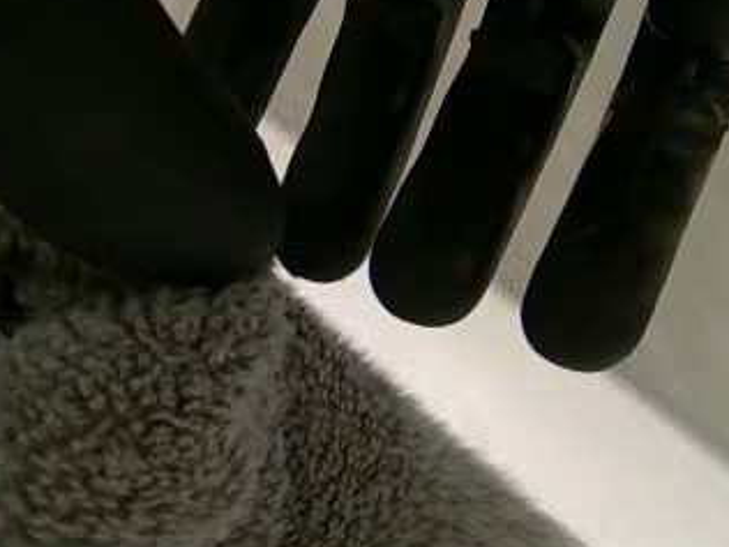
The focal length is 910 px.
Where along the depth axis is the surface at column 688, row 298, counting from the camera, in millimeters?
Roughly 625 millimeters from the viewpoint.
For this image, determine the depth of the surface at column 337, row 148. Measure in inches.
5.9 inches.
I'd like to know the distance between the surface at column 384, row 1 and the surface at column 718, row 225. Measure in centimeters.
I'd say 52.2 centimeters.
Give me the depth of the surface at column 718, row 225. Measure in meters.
Around 0.616 meters.
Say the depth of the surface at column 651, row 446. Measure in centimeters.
Maybe 54.8 centimeters.
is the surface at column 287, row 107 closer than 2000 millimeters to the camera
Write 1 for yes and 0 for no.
1
